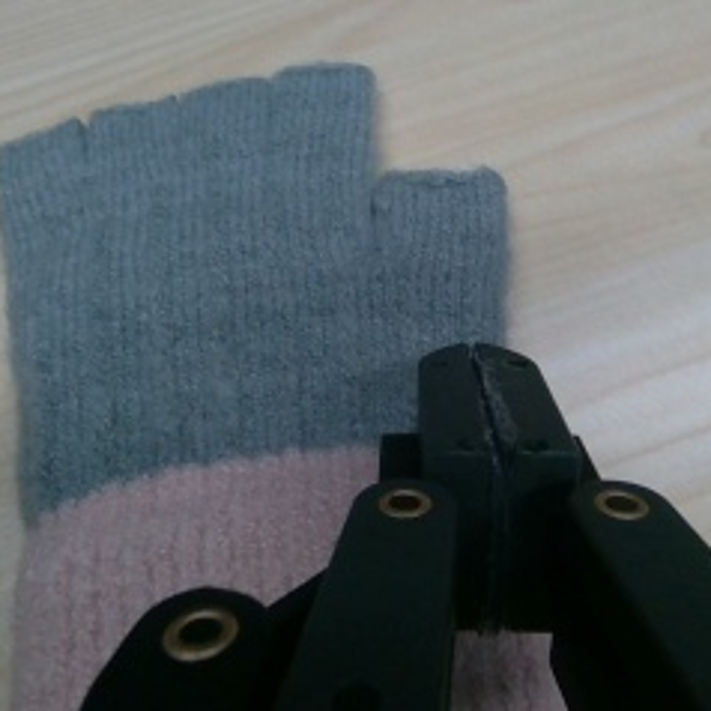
How wide does the grey knit measure?
A: 0.051 metres
B: 0.109 metres
Answer: B
Estimate depth: the grey knit.
A: 0.063 metres
B: 0.296 metres
C: 0.639 metres
D: 0.137 metres
Answer: D
